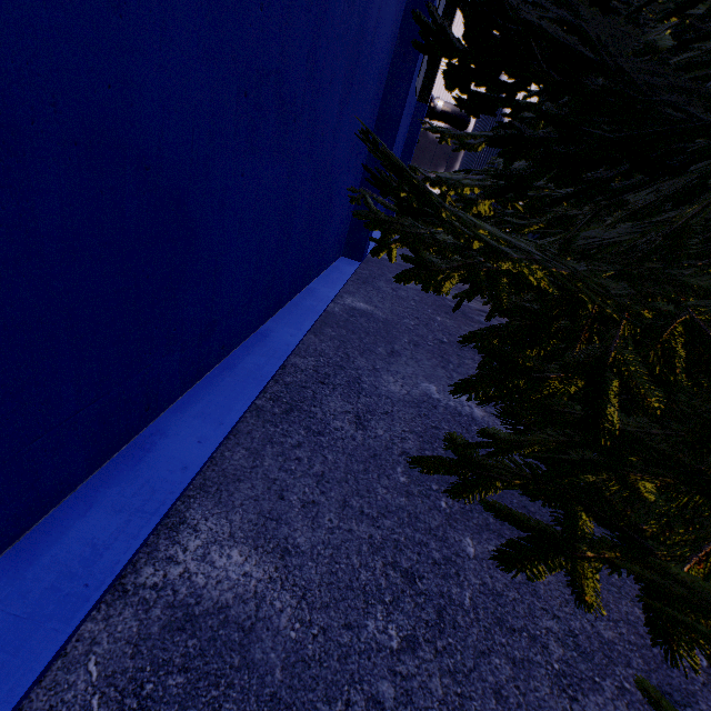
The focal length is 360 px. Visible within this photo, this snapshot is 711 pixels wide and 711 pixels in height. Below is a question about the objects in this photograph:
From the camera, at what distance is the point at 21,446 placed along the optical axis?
1.55 metres

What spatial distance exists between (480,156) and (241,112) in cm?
1166

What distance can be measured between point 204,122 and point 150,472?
2.11 meters

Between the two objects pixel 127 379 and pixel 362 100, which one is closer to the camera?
pixel 127 379

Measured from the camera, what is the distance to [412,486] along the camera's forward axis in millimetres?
2762

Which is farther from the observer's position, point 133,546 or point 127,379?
point 127,379

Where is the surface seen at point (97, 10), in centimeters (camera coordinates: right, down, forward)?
(-93, -124, 128)

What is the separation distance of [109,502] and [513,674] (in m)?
2.33

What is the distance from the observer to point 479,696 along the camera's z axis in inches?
66.9

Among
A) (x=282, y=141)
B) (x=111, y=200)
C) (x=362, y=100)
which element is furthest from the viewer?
(x=362, y=100)

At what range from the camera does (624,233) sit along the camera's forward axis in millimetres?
2852

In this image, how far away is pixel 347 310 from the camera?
5684 mm

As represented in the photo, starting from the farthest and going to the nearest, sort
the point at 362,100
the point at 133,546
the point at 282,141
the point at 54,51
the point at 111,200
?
the point at 362,100, the point at 282,141, the point at 133,546, the point at 111,200, the point at 54,51

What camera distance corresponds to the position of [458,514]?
8.64 ft

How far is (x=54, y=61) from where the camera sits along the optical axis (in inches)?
47.1

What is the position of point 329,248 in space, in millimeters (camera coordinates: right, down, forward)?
(-503, -2064, 6844)

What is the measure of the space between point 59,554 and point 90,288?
128cm

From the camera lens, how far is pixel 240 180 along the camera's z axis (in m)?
2.67

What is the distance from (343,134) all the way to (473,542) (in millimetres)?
5373

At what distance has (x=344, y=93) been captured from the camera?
459cm

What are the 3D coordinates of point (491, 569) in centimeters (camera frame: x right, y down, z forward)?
(89, 139, 231)

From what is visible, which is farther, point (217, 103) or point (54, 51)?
point (217, 103)

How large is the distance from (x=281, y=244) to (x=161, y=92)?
2.38m
